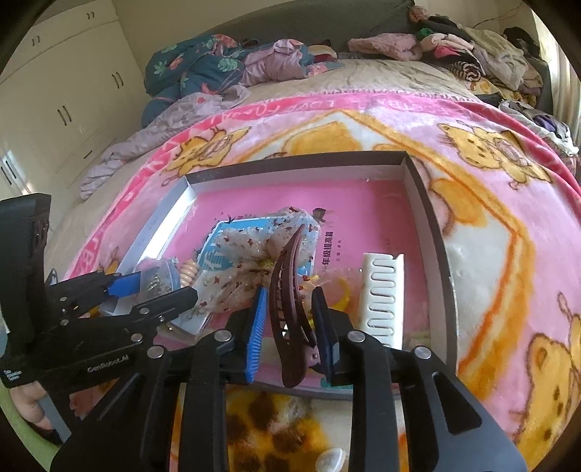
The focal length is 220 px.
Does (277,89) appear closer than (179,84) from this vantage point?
Yes

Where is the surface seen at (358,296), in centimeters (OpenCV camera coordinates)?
(4.9, 4.0, 14.7)

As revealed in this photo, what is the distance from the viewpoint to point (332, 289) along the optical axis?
0.154 m

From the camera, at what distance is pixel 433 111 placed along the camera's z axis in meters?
0.347

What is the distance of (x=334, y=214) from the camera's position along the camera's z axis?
219mm

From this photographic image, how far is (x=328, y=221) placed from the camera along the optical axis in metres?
0.214

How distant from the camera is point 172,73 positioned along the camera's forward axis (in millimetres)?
871

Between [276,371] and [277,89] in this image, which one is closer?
[276,371]

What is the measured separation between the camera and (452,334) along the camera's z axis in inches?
3.60

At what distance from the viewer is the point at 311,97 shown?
512mm

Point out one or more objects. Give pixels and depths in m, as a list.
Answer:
- brown hair clip (291,305): 0.118 m
- spotted gauze bow (254,261): 0.175 m
- white comb (383,294): 0.117 m
- tray (429,203): 0.155 m

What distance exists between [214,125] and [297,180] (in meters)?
0.397

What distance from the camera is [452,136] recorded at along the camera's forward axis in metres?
0.271

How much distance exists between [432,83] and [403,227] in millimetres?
748

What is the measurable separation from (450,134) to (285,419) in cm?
43.7

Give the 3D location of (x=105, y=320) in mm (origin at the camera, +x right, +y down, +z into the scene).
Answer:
(-110, 49, 94)

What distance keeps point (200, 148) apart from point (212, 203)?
24.7 cm

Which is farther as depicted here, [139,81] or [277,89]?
[139,81]
